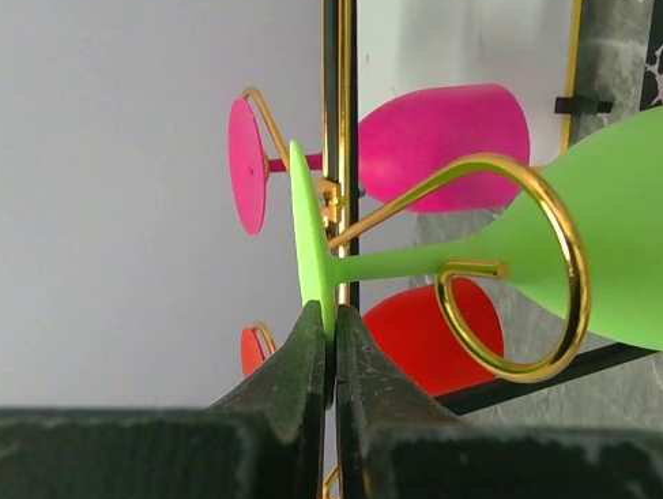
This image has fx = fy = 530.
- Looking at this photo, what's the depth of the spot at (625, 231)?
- ~13.4cm.
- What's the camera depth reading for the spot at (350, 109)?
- ~20.2cm.
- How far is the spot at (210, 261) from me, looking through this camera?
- ~62.3cm.
